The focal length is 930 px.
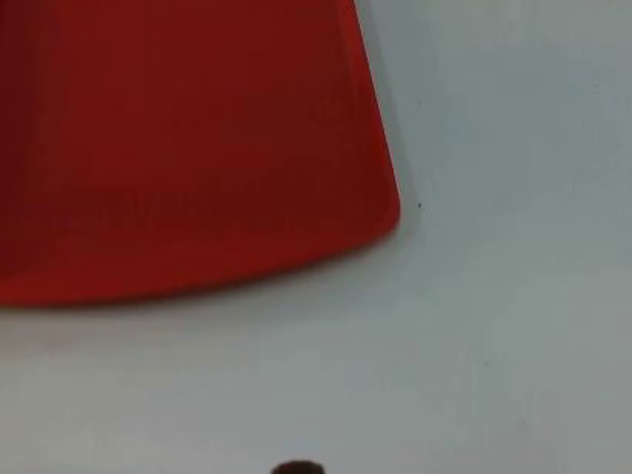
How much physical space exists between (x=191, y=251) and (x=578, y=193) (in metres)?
0.22

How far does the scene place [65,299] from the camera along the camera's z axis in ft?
1.58

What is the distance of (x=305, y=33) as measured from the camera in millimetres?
641

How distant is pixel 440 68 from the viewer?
604 mm

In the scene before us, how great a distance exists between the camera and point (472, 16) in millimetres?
637

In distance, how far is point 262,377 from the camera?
18.15 inches

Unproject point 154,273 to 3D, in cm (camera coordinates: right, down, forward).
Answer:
(-8.5, 1.9, 50.1)

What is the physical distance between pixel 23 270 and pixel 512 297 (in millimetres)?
265

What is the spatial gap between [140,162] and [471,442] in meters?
0.27

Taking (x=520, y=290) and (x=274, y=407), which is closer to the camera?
(x=274, y=407)

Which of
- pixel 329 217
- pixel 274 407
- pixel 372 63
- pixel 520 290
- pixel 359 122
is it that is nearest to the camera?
pixel 274 407

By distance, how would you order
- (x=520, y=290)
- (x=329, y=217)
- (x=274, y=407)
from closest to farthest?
(x=274, y=407), (x=520, y=290), (x=329, y=217)

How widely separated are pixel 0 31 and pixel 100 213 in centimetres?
20.2

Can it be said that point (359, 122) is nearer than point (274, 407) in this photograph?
No

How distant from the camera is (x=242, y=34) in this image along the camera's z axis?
0.65 metres

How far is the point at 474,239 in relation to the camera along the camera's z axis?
0.51 metres

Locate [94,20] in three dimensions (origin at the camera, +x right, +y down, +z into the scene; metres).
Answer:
(-0.154, -0.150, 0.673)

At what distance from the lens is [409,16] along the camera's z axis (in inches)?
25.35

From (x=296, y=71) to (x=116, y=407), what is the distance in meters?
0.26

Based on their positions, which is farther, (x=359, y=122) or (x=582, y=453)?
(x=359, y=122)

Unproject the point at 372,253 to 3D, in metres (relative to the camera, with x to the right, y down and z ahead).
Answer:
(0.031, 0.009, 0.506)

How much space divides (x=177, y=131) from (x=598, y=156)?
0.25 metres

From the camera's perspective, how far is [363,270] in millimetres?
499
